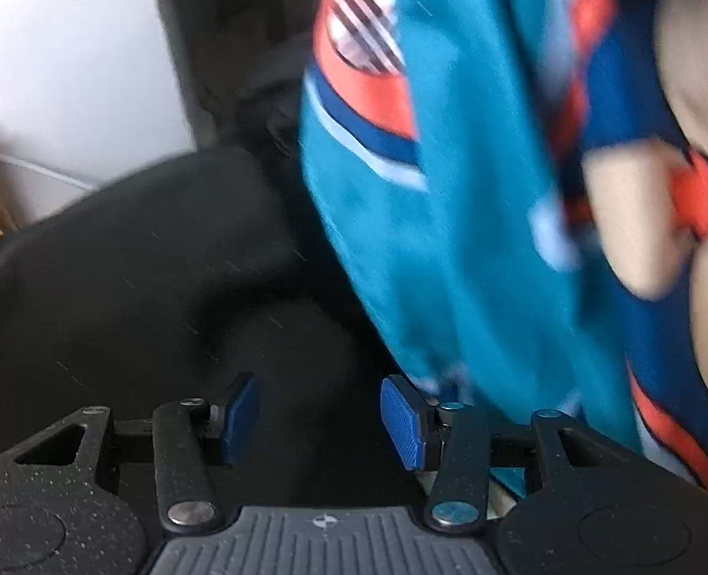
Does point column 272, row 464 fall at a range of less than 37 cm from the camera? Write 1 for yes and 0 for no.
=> 1
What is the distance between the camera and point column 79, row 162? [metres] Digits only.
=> 0.333
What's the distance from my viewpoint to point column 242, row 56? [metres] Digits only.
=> 0.570
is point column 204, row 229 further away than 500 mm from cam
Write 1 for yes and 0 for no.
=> 0
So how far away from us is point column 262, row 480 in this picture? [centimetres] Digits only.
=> 16.3
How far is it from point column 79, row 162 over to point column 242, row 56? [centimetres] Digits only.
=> 33.4
